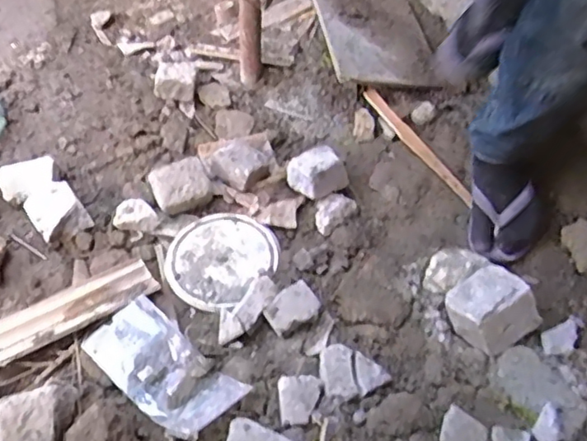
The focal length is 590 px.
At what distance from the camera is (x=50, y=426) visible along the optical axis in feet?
2.462

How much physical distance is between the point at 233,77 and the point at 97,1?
48.7 cm

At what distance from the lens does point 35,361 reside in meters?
0.822

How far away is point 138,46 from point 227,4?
23.4 centimetres

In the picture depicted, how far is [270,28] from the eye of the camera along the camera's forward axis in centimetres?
136.3

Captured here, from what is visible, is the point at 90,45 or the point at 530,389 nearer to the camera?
the point at 530,389

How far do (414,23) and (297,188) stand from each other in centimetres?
51.6

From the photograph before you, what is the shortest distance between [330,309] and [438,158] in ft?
1.170

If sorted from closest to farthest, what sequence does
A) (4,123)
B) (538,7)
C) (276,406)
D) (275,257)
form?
(538,7), (276,406), (275,257), (4,123)

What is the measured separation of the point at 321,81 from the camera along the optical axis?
121.0 centimetres

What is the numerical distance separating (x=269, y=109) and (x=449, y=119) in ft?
1.145

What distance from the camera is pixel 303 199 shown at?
1005mm

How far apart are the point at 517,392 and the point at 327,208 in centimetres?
38.9

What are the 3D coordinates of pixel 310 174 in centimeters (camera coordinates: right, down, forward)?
(2.8, -7.6, 97.5)

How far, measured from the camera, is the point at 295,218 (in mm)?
998

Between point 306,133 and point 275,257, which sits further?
point 306,133

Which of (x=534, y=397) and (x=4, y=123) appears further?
(x=4, y=123)

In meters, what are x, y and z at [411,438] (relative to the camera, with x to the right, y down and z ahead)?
(0.146, 0.270, 0.742)

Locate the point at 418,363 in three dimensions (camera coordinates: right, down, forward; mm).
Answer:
(172, 197, 827)

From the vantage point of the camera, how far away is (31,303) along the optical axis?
2.872 feet

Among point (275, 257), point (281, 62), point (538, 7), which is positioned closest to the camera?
point (538, 7)

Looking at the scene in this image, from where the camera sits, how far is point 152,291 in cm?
89.0

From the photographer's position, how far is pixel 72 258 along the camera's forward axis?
0.929 metres
